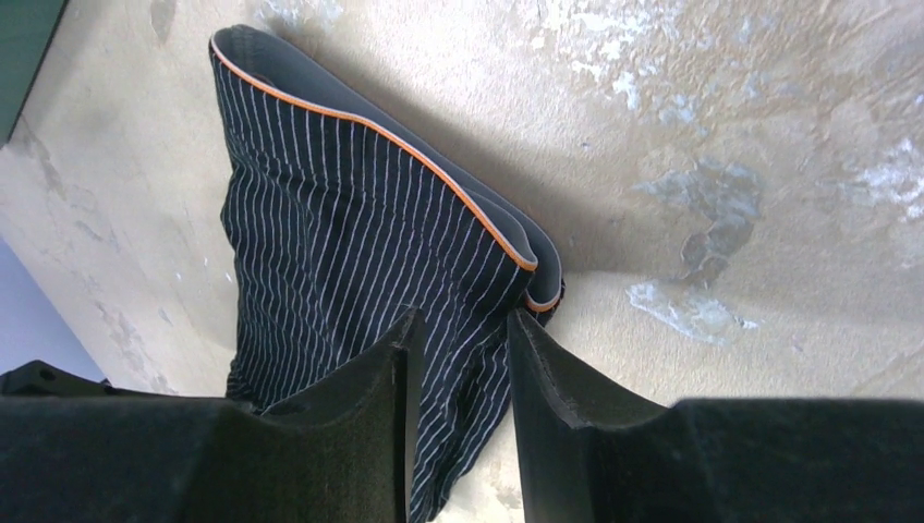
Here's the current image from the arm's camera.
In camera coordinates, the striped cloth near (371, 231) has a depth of 18 centimeters.
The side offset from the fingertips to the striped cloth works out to 4 centimeters to the left.
